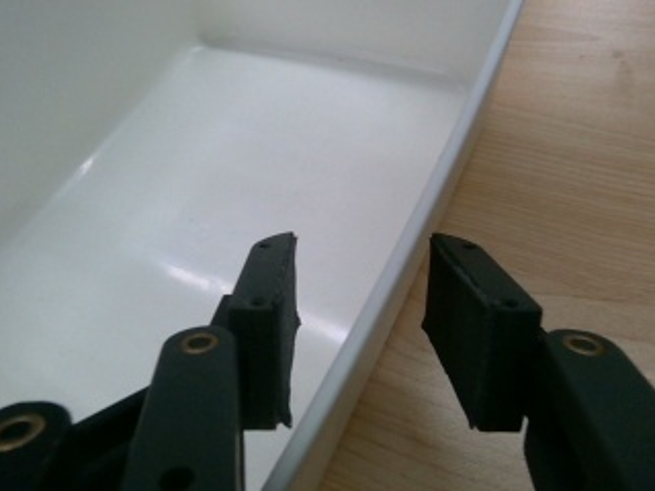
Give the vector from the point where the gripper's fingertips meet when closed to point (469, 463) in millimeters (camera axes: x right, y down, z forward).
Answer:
(36, 61, 26)

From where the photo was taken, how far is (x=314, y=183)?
205 millimetres

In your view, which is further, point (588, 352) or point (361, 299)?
point (361, 299)

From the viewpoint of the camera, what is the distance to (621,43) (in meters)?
0.222

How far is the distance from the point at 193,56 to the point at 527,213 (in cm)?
21.2

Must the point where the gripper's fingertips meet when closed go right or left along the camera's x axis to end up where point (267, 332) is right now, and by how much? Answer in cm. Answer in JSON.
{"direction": "left", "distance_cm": 1.8}

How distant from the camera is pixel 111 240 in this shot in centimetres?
20.5

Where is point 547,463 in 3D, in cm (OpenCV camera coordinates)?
(3.3, 3.3, 6.7)

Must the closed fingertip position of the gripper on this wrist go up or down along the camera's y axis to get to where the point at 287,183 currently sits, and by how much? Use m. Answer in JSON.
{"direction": "up", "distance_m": 0.035}

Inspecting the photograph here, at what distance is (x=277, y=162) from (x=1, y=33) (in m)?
0.130

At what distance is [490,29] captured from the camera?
201 mm

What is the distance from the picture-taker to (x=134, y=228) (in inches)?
8.14

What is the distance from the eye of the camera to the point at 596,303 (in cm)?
15.8

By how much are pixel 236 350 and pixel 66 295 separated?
16.0 cm

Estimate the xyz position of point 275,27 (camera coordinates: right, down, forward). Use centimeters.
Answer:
(-3.0, -12.3, 25.0)

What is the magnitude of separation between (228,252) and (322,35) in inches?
5.30

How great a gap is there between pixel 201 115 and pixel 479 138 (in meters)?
0.145

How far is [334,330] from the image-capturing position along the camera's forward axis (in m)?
0.167

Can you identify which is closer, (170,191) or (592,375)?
(592,375)

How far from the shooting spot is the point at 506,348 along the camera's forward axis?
0.242 feet

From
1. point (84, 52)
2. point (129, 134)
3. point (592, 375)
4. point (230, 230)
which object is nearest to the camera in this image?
point (592, 375)

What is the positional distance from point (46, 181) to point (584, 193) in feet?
0.818

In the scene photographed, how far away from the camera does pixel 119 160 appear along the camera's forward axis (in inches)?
9.13

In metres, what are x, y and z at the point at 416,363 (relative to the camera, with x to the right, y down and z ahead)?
(0.031, 0.041, 0.156)

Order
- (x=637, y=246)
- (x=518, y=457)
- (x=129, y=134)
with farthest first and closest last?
(x=129, y=134) > (x=637, y=246) > (x=518, y=457)

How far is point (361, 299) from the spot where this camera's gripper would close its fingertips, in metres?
0.061

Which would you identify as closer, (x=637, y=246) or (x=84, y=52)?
(x=637, y=246)
